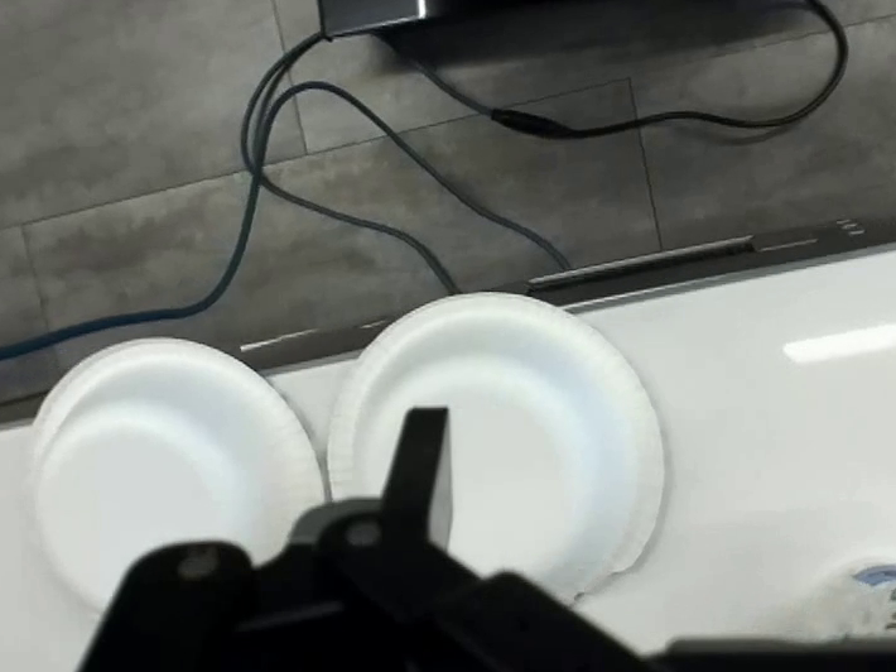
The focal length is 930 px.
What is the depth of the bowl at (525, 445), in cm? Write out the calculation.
Physical size ≈ 15.1 cm
Edges: (367, 350), (659, 522)
Size in the image = √((659 - 367)² + (522 - 350)²) = 339 px
Depth = focal length · physical size / size in the image = 930 · 15.1 / 339 = 41.4 cm
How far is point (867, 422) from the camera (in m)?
0.395
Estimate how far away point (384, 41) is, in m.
1.221
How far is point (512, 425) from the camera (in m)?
0.380
